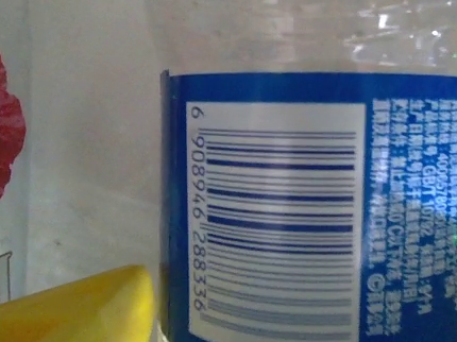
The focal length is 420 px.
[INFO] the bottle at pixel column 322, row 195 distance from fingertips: 5.0 cm
